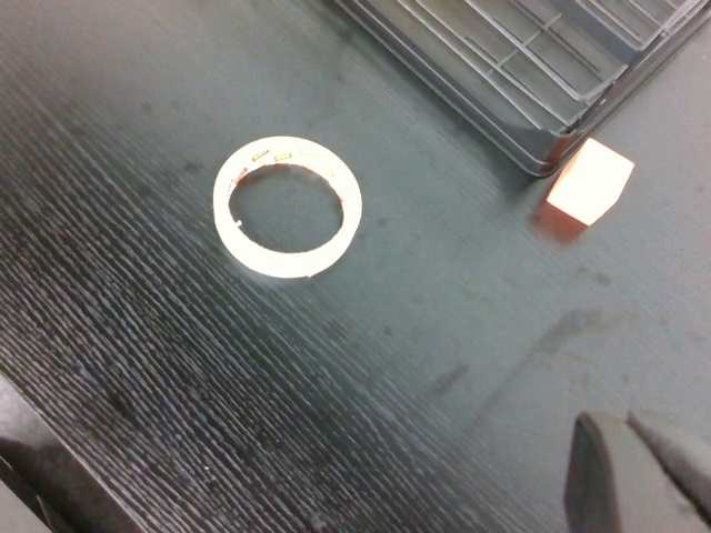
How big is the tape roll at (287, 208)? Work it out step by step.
Real span ≈ 9.5 cm
Edge pixels: (213, 207), (361, 207)
Span in the image = 361 − 213 = 148 px
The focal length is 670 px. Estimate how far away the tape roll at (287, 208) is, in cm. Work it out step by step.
Depth = focal length × real span / span in the image = 670 × 9.5 / 148 = 43.0 cm
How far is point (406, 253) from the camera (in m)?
0.45
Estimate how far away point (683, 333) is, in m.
0.46
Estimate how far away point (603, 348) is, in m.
0.45
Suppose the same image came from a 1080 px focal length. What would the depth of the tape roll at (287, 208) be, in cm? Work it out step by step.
Depth = focal length × real span / span in the image = 1080 × 9.5 / 148 = 69.3 cm
